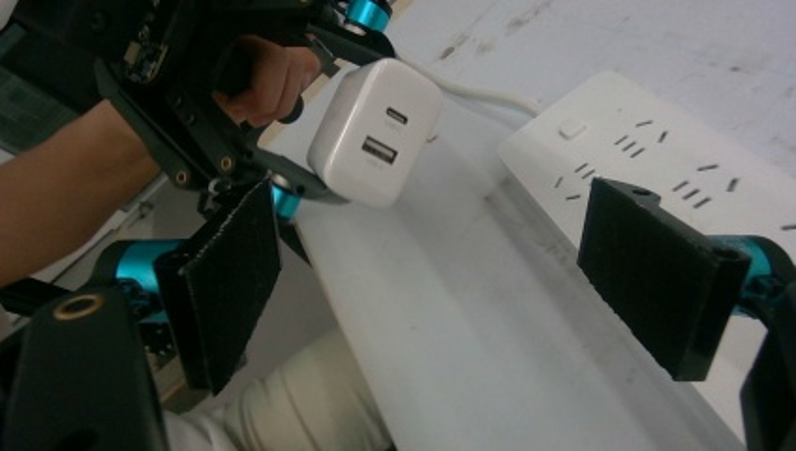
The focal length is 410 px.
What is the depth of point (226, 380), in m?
0.08
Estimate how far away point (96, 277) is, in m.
0.08
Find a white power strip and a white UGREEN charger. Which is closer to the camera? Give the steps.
White power strip: at (612, 134), depth ≈ 22.3 cm
White UGREEN charger: at (382, 113), depth ≈ 13.7 cm
Compare the depths: 13.7 < 22.3
Closer to the camera: white UGREEN charger
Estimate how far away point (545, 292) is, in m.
0.23
